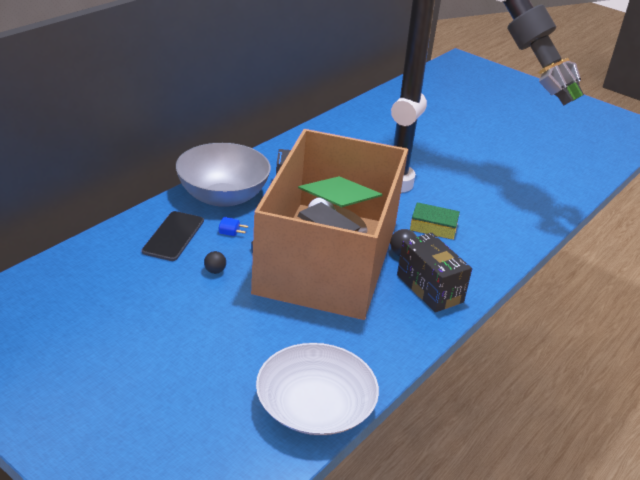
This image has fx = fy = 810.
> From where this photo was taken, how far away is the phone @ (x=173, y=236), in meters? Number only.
1.49
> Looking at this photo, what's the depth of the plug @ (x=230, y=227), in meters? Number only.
1.50
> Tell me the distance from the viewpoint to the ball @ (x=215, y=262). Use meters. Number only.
1.40
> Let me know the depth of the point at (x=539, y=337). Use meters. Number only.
2.69
